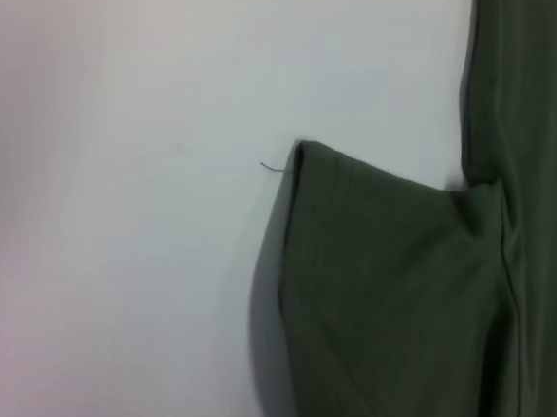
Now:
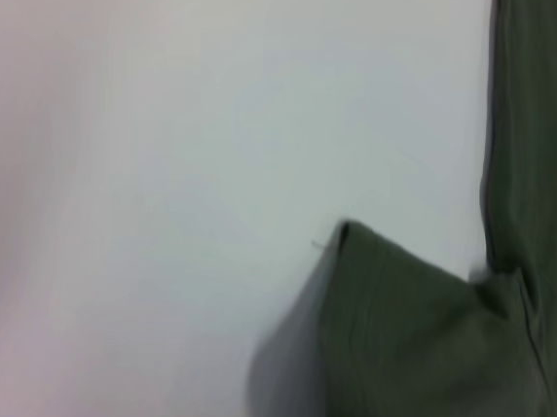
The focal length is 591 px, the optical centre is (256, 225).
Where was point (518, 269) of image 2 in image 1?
[499, 181]
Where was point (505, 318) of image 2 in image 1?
[481, 233]
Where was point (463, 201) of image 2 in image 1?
[440, 101]
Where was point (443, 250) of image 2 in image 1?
[416, 154]
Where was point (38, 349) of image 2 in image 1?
out of view
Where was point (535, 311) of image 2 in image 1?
[513, 227]
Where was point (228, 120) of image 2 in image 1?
out of view
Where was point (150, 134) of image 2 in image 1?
out of view
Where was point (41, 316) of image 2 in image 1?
out of view
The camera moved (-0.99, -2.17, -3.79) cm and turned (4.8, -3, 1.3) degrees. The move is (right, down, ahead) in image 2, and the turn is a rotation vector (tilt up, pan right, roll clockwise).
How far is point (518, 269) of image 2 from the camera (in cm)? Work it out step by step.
Match in image 1: (499, 181)
Lens distortion: small
Corrected for the turn = (499, 181) rotated by (-4.8, 3, -1.3) degrees = (535, 224)
Parallax in y = 224 - 269 = -45 px
Pixels from centre = 224 - 225 = -1 px
Depth = (focal length × move down - pixels from centre × move ahead) / parallax = (591 × (-2.17) - (-1) × (-3.79)) / (-45) = (-1282.47 - 3.79) / (-45) = -1286.26 / (-45) = 28.6 cm
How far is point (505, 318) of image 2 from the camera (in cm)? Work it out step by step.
Match in image 1: (481, 233)
Lens distortion: small
Corrected for the turn = (481, 233) rotated by (-4.8, 3, -1.3) degrees = (519, 278)
Parallax in y = 278 - 318 = -40 px
Pixels from centre = 278 - 225 = 53 px
Depth = (focal length × move down - pixels from centre × move ahead) / parallax = (591 × (-2.17) - 53 × (-3.79)) / (-40) = (-1282.47 - (-200.87)) / (-40) = -1081.6 / (-40) = 27.0 cm
